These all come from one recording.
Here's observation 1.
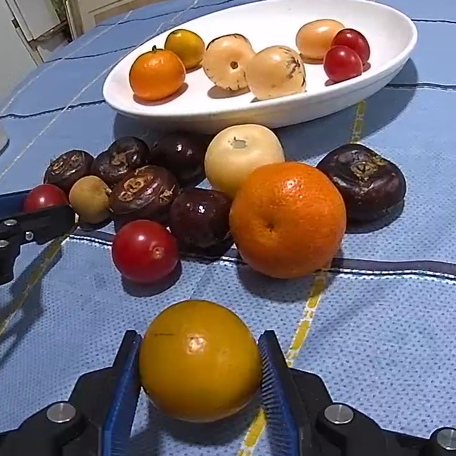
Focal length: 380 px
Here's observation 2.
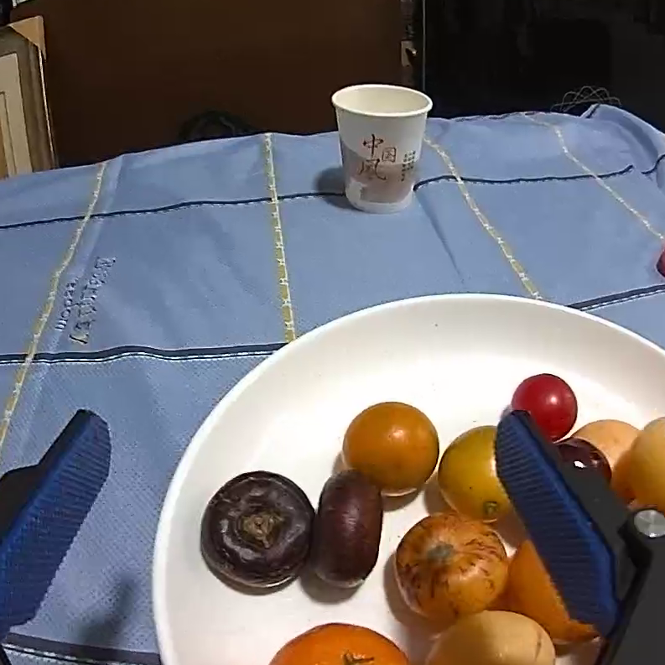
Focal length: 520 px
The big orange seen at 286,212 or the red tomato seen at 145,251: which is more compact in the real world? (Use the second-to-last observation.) the red tomato
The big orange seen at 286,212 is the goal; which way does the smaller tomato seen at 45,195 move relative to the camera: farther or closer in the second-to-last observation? closer
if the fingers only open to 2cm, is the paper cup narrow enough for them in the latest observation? no
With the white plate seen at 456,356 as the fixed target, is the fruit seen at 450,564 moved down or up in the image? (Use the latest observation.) up
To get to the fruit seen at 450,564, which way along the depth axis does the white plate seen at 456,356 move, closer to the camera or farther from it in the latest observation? closer
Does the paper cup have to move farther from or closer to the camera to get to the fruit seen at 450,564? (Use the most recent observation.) closer
